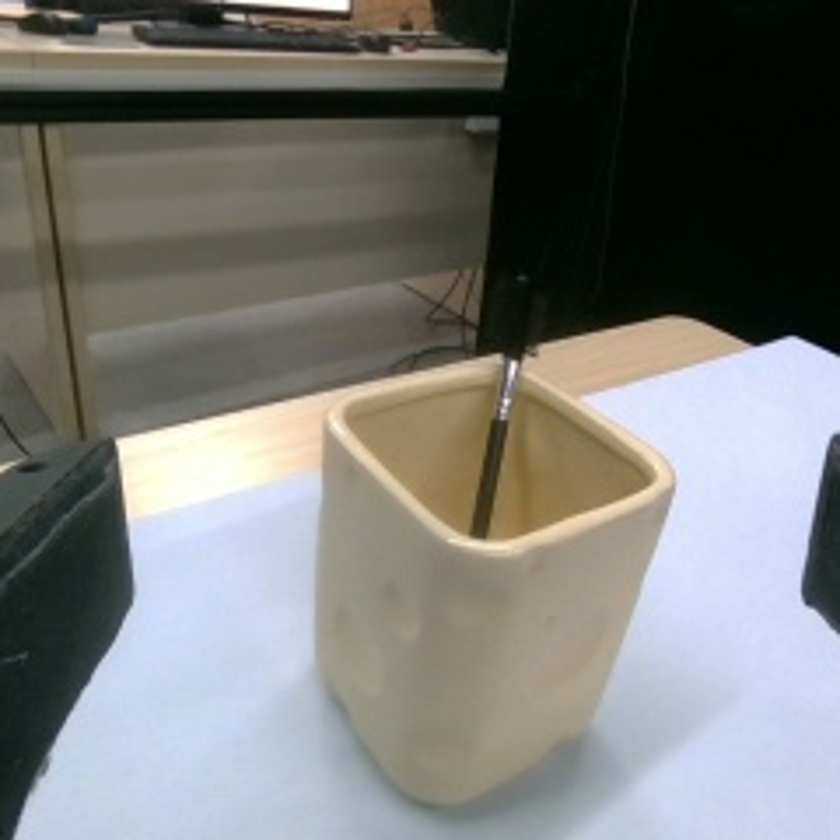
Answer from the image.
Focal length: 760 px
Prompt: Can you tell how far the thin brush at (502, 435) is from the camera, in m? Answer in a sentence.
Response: The estimated depth of the thin brush at (502, 435) from the camera is 0.249 metres.

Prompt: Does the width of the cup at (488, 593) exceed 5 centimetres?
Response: yes

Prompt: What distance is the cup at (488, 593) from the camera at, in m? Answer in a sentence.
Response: Relative to the camera, the cup at (488, 593) sits at a depth of 0.181 metres.

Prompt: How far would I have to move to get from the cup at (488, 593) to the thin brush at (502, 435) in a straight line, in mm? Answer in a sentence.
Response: The thin brush at (502, 435) lies at a distance from the cup at (488, 593) of about 78 millimetres.

